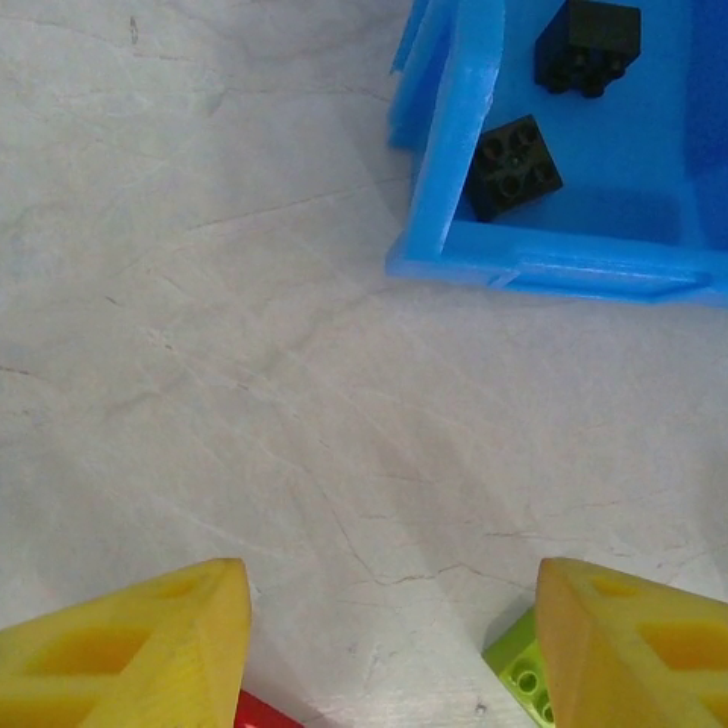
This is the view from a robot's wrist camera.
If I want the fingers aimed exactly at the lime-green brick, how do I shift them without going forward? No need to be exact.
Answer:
5 cm to the right and 13 cm down
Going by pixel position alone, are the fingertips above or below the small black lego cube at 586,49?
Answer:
below
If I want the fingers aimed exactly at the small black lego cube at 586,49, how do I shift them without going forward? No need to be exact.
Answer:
8 cm to the right and 8 cm up
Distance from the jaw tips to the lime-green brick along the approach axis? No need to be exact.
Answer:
9 cm
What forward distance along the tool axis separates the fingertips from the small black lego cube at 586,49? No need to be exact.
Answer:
19 cm
